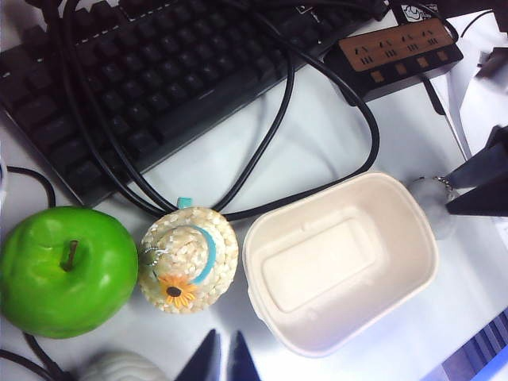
The power strip at (379, 63): still ahead of the fingertips after they advance 80 centimetres in the direction they face?
(a) Yes (b) No
(b) No
distance camera the keyboard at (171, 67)
(a) 31 centimetres (b) 18 centimetres (c) 6 centimetres (d) 10 centimetres
(a) 31 centimetres
What up/down adjustment of the end effector, in its own frame, centers it on the keyboard?
(a) 2 centimetres down (b) 2 centimetres up
(b) 2 centimetres up
How far forward until the jaws are level with the straw hat at (189, 248)?
(a) 7 centimetres (b) 12 centimetres
(b) 12 centimetres
Check whether the end effector's approach axis comes within 5 centimetres of the straw hat at (189, 248).
(a) Yes (b) No
(b) No
What translation, sideways and vertical only, points the jaws at the power strip at (379, 63)?
(a) 14 centimetres to the left, 1 centimetre up (b) 14 centimetres to the right, 1 centimetre up
(b) 14 centimetres to the right, 1 centimetre up
how far sideways is the keyboard from the tool tip
(a) 7 centimetres to the left (b) 7 centimetres to the right
(a) 7 centimetres to the left
